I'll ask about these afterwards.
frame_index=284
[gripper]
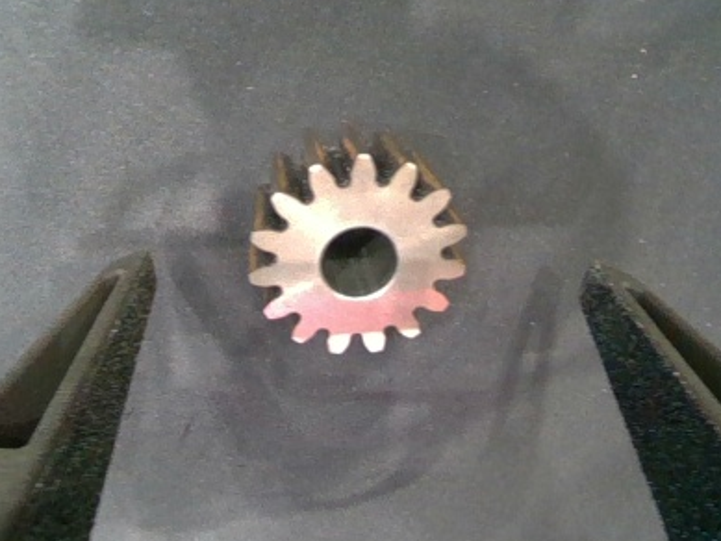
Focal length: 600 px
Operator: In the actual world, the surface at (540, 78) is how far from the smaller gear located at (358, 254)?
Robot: approximately 5.4 cm
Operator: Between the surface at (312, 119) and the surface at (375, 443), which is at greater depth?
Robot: the surface at (375, 443)
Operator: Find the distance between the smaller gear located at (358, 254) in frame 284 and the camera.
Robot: approximately 12.7 cm
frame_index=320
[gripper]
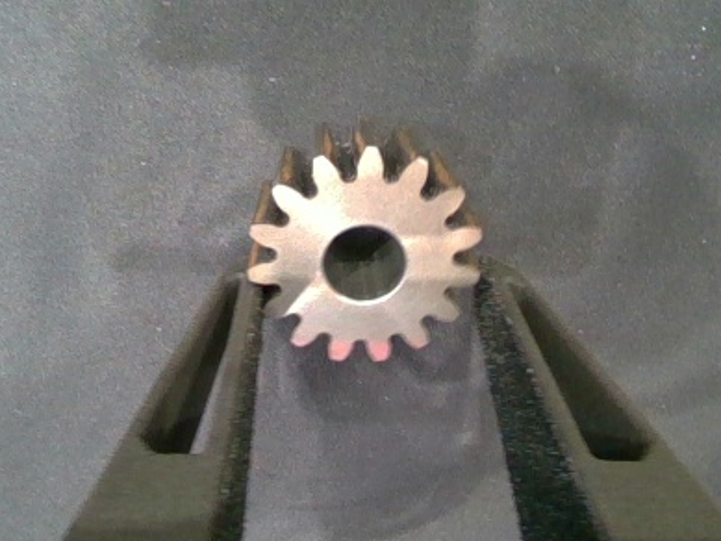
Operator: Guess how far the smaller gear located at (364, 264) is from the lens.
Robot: approximately 12.6 cm
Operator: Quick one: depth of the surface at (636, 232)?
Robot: approximately 14.1 cm
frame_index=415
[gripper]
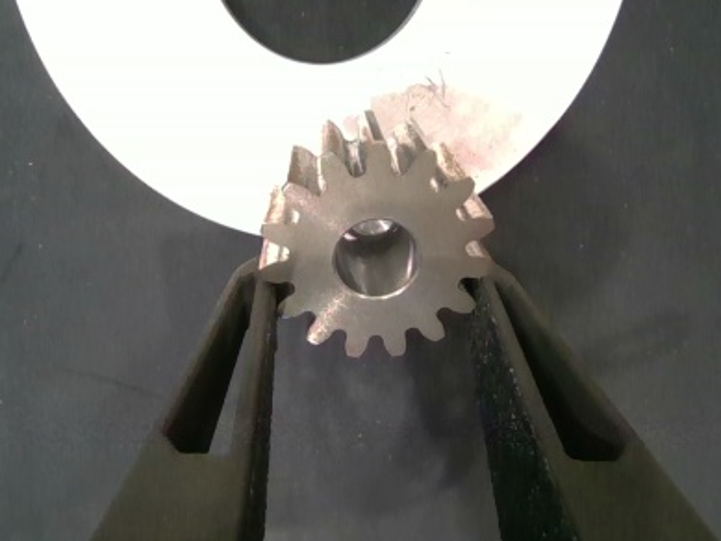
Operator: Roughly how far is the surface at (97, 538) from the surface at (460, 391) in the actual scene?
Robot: approximately 14.2 cm
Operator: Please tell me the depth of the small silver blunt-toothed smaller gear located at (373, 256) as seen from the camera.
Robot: approximately 12.8 cm
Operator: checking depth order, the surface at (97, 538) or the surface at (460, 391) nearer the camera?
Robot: the surface at (97, 538)
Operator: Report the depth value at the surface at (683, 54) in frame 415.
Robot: approximately 16.0 cm
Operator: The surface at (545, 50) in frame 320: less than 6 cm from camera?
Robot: no
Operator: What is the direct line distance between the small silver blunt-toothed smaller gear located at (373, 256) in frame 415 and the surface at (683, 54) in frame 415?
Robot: approximately 10.0 cm
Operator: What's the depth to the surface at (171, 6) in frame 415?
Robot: approximately 13.7 cm
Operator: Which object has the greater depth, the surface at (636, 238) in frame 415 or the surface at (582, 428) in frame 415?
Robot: the surface at (636, 238) in frame 415
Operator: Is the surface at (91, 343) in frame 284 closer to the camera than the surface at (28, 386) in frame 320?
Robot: yes
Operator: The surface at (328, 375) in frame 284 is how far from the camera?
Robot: approximately 15.9 cm
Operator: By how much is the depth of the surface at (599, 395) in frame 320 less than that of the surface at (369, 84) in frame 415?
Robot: 5.8 cm
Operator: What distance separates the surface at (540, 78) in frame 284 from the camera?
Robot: approximately 13.2 cm
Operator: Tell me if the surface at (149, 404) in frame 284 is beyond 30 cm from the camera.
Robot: no
